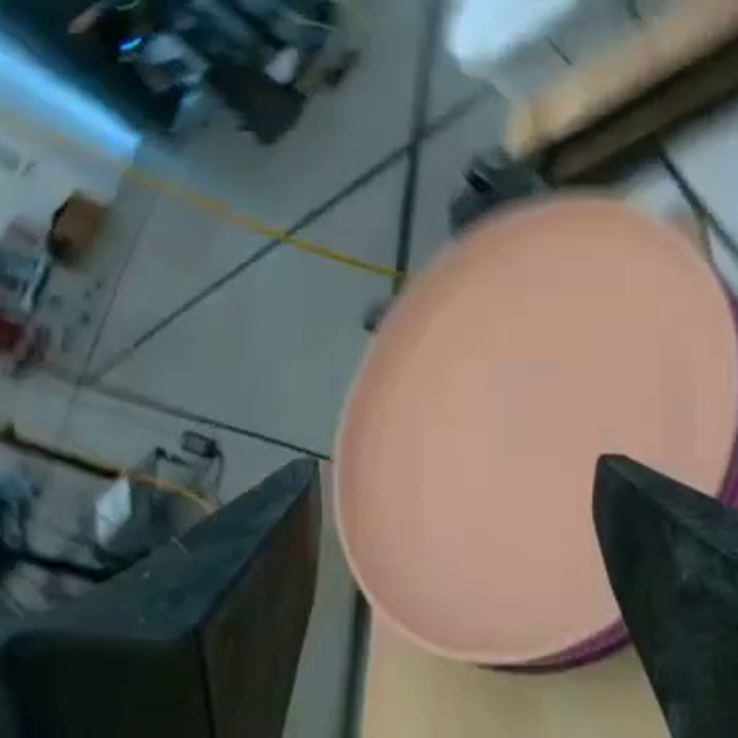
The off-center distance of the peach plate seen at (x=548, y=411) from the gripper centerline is 0.049 meters to the right.
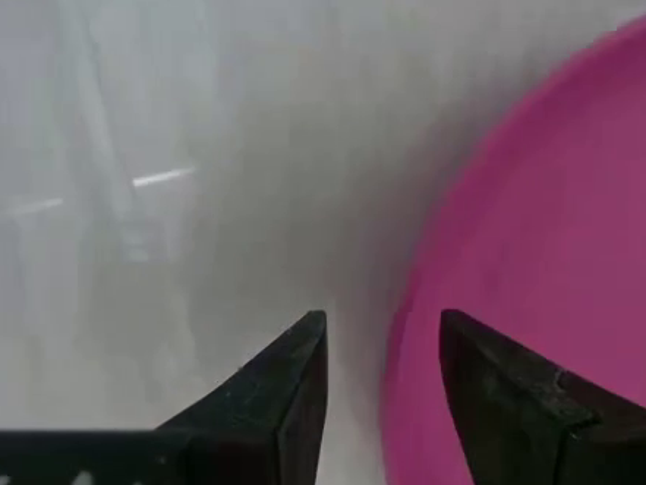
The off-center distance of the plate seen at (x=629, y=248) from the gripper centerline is 0.084 meters to the right.
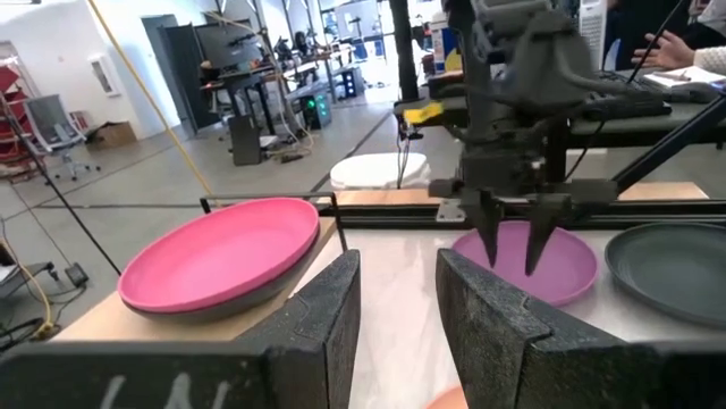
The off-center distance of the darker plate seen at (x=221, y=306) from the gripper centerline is 0.122 meters to the left.
